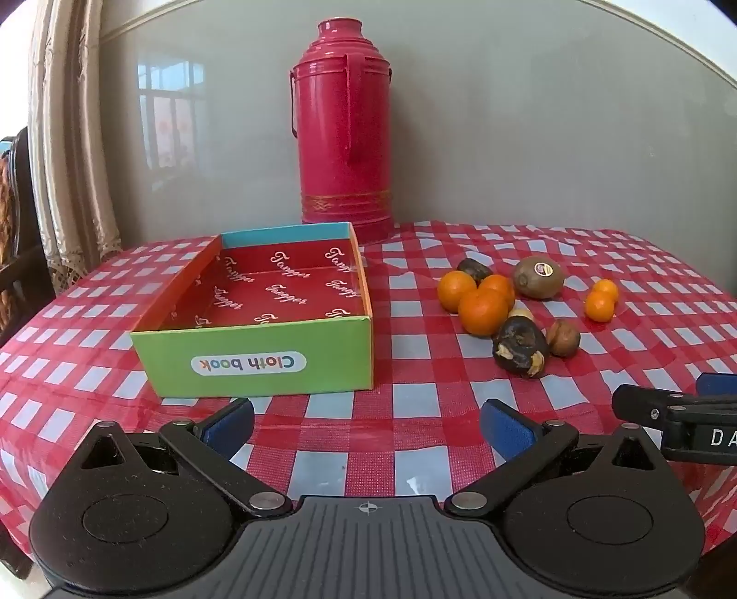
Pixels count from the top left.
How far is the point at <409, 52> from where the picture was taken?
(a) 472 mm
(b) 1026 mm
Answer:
a
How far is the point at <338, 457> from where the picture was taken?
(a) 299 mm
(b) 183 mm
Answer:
b
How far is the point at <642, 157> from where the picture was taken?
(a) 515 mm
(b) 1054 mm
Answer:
a
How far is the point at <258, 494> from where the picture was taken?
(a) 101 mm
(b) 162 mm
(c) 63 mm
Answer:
c
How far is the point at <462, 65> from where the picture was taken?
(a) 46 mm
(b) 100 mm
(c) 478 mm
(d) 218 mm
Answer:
c
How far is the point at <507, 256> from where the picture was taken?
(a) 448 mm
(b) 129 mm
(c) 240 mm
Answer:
a
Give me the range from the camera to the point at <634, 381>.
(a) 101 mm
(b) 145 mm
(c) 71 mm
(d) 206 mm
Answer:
d
